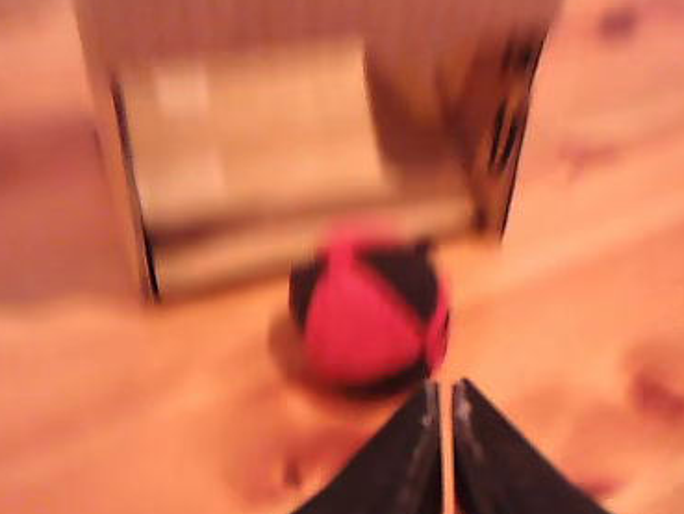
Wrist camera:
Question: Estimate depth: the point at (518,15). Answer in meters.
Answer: 0.27 m

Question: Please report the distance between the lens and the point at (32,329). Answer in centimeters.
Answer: 32 cm

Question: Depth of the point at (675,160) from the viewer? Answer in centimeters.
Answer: 41 cm

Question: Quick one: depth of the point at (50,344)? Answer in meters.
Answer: 0.32 m

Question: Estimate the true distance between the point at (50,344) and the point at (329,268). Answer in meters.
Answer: 0.12 m

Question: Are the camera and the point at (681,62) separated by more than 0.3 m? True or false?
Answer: True

